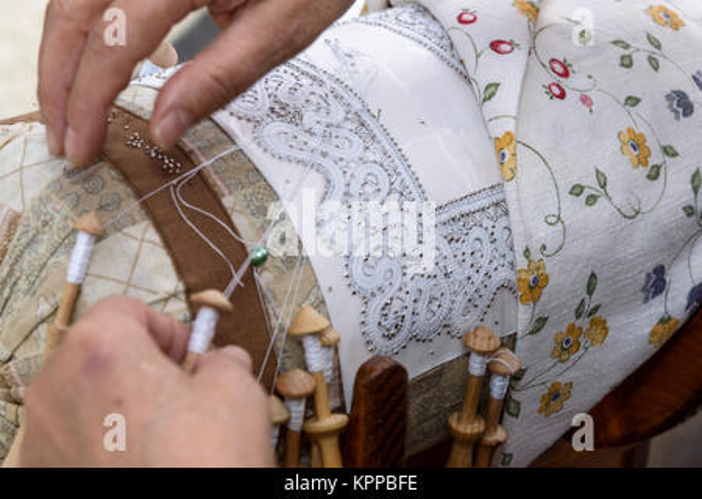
depth from camera for the brown leather strip at pixel column 186, row 239
A rough figure will do. Answer: 50 centimetres
